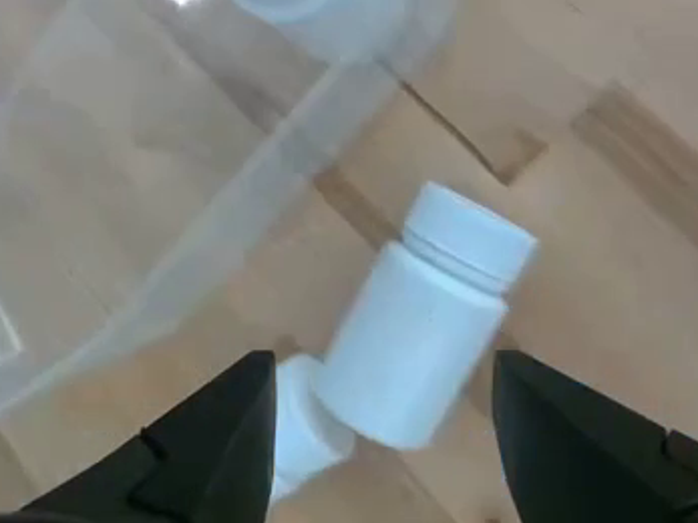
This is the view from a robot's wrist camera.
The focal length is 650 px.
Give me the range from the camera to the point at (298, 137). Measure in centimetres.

about 22.7 cm

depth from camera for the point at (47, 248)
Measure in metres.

about 0.267 m

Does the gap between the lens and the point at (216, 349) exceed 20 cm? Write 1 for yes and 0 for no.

1

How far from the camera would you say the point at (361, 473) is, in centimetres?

about 22.5 cm

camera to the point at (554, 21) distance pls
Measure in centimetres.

about 19.8 cm

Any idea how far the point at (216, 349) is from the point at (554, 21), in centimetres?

about 15.8 cm

